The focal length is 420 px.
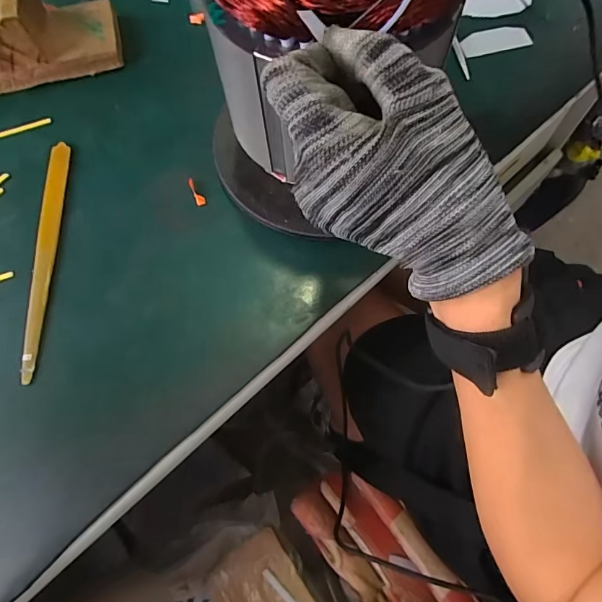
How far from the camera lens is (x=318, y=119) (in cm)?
15.7

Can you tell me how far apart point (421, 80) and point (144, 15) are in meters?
0.414

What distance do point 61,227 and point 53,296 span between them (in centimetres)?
6.3

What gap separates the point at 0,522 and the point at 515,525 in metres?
0.316

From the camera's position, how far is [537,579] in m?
0.216

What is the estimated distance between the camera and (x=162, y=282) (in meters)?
0.337

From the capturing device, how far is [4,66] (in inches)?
15.48

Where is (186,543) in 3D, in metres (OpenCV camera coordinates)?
(-0.166, 0.352, 0.611)

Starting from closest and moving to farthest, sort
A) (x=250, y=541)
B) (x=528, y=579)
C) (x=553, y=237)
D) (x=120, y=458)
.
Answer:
(x=528, y=579) < (x=120, y=458) < (x=250, y=541) < (x=553, y=237)

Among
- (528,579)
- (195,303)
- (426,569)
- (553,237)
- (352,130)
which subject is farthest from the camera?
(553,237)

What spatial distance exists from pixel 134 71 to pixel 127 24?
2.49 inches

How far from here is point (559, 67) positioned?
1.317ft

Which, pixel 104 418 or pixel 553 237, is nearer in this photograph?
pixel 104 418

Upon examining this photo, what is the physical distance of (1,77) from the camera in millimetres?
401

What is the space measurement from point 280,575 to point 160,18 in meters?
0.716

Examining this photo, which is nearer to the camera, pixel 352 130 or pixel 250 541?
pixel 352 130

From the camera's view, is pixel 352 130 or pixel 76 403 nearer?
pixel 352 130

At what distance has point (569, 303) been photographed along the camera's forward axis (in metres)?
0.433

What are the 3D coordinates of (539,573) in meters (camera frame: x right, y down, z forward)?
(0.125, 0.142, 0.215)

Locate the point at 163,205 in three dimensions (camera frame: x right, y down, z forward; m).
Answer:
(-0.120, -0.083, 0.366)

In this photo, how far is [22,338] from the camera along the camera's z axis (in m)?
0.326

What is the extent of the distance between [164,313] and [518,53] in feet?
1.368

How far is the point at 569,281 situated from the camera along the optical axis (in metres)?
0.458
